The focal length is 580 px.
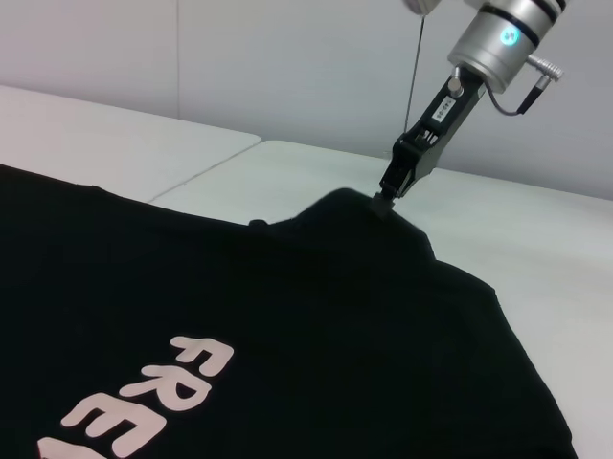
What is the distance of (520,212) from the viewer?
0.684 metres

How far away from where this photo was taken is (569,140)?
0.773 metres

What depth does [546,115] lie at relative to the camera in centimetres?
77.1

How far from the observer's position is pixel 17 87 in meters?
1.001

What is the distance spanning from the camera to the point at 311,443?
1.053ft

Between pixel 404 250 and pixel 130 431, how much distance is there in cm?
30.2

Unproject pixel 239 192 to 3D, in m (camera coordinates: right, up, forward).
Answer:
(-0.069, 0.046, 0.660)

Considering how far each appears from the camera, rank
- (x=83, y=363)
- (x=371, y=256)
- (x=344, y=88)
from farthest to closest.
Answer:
(x=344, y=88) → (x=371, y=256) → (x=83, y=363)

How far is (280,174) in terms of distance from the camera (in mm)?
729

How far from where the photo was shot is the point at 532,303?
1.605 ft

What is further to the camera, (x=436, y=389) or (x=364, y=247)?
(x=364, y=247)

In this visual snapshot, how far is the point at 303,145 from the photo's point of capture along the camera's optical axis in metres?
0.849

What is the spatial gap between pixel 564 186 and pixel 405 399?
55.2 centimetres

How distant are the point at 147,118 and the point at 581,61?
0.602 m

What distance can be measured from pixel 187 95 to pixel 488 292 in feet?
1.996

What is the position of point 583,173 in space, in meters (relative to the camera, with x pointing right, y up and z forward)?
(0.377, 0.079, 0.784)

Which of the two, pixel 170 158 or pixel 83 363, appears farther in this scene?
pixel 170 158

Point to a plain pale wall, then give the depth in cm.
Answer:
[288,67], 85.0 cm
